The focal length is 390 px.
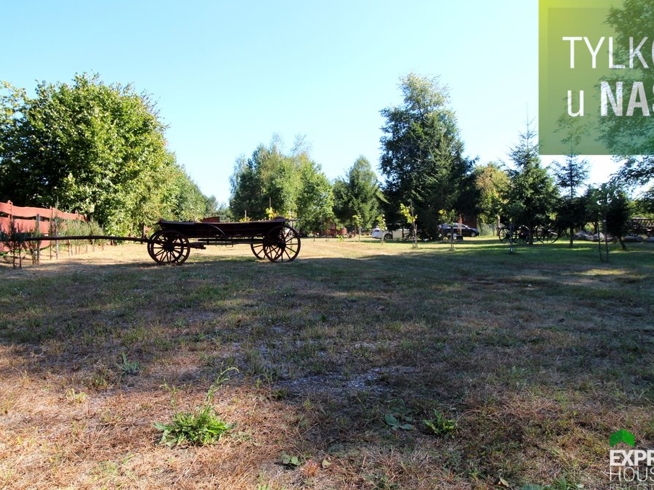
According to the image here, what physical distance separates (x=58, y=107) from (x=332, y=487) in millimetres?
23632

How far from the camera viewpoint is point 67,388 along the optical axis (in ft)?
8.97

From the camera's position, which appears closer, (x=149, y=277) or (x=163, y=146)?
(x=149, y=277)

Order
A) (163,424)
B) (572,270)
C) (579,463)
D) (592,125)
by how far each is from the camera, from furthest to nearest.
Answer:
(592,125)
(572,270)
(163,424)
(579,463)

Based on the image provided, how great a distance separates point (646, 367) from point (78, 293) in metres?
7.22

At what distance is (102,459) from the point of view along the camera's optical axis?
1.91 m

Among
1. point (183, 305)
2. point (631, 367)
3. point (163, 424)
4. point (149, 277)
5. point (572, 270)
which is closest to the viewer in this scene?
point (163, 424)

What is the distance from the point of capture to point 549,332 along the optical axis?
13.5 feet

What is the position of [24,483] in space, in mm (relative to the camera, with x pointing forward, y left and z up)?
(1727, 1334, -1053)

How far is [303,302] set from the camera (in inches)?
220

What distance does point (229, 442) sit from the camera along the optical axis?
207cm

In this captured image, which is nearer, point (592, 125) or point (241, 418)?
point (241, 418)

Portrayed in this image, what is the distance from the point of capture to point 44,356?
3.38 metres

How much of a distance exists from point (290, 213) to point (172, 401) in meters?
42.4

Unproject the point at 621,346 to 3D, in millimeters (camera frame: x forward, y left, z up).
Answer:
(3607, -2715, -936)

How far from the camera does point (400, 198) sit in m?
36.3

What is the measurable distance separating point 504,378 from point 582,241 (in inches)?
1223

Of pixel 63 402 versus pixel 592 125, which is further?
pixel 592 125

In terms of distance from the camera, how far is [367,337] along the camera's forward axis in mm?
3926

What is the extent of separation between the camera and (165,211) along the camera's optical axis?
29520 mm

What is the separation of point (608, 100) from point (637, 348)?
21844 mm

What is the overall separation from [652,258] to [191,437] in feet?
54.1

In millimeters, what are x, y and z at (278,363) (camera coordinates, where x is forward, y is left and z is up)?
(3223, 397, -973)
